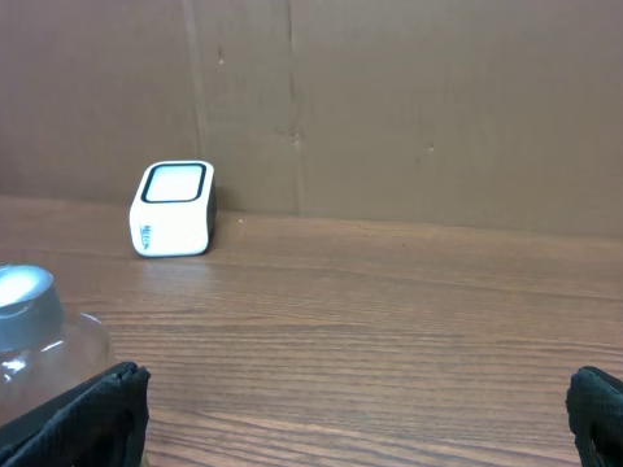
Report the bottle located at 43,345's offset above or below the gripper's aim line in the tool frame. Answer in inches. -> down: 1.9 inches
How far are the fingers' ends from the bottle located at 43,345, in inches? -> 6.4 inches
